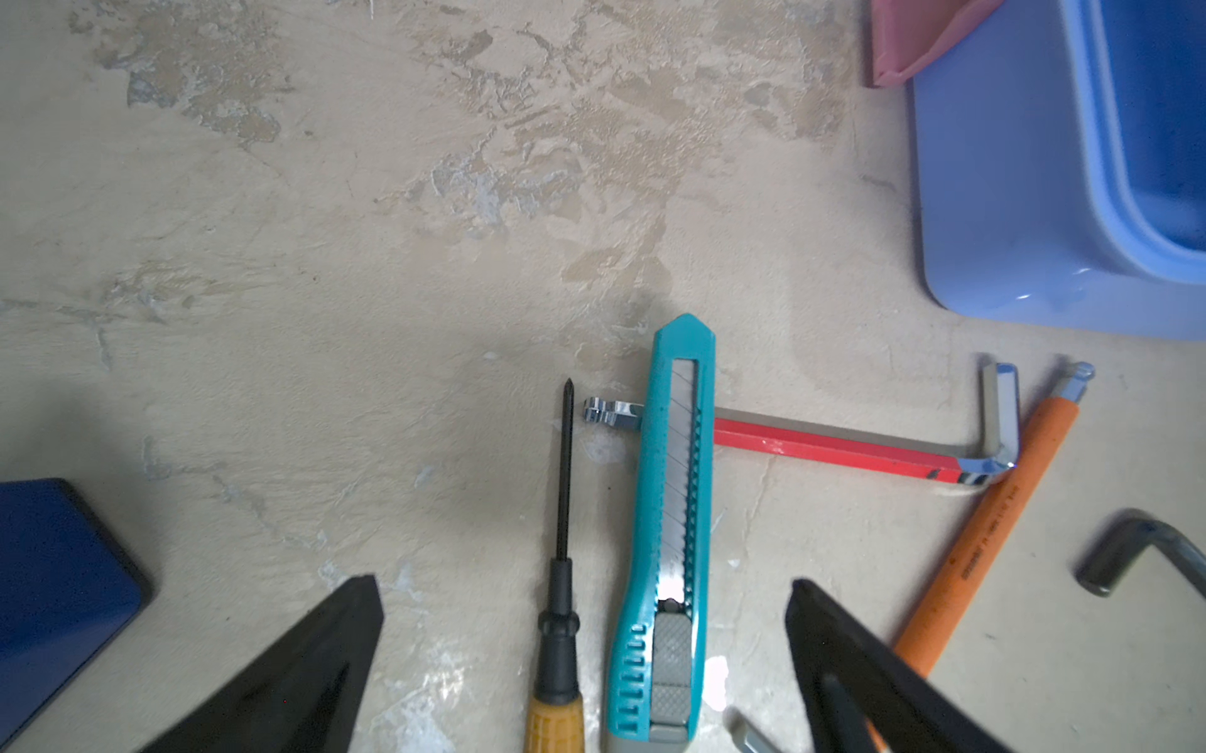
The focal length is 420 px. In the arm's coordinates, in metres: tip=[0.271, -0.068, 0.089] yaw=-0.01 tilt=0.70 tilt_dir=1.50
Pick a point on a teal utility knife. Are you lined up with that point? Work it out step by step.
Teal utility knife: at (655, 678)
Going straight down, the gripper lands at: (566, 550)
Error right in the picture ≈ 0.030 m
Error up in the picture ≈ -0.039 m
Picture right, in the arm's axes = (cos(yaw), sin(yaw)) = (cos(-0.01), sin(-0.01)) = (1.000, -0.010)
Picture up, in the arm's axes = (-sin(yaw), cos(yaw)) = (0.010, 1.000)
Move = error right × picture right + error up × picture up = 0.030 × (1.000, -0.010) + (-0.039) × (0.010, 1.000) = (0.030, -0.039) m
Target = tip + move = (0.271, -0.068) + (0.030, -0.039) = (0.301, -0.107) m
Length of the move = √(0.030² + (-0.039)²) = 0.049 m
Lined up (within 0.02 m)? 0.049 ≥ 0.02, so no
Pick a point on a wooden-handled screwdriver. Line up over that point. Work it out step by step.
Wooden-handled screwdriver: at (554, 712)
Going straight down, the gripper lands at: (566, 550)
Error right in the picture ≈ -0.005 m
Error up in the picture ≈ -0.047 m
Picture right, in the arm's axes = (cos(yaw), sin(yaw)) = (cos(-0.01), sin(-0.01)) = (1.000, -0.010)
Picture up, in the arm's axes = (-sin(yaw), cos(yaw)) = (0.010, 1.000)
Move = error right × picture right + error up × picture up = -0.005 × (1.000, -0.010) + (-0.047) × (0.010, 1.000) = (-0.005, -0.047) m
Target = tip + move = (0.271, -0.068) + (-0.005, -0.047) = (0.266, -0.115) m
Length of the move = √((-0.005)² + (-0.047)²) = 0.047 m
Lined up already (within 0.02 m)? 0.047 ≥ 0.02, so no
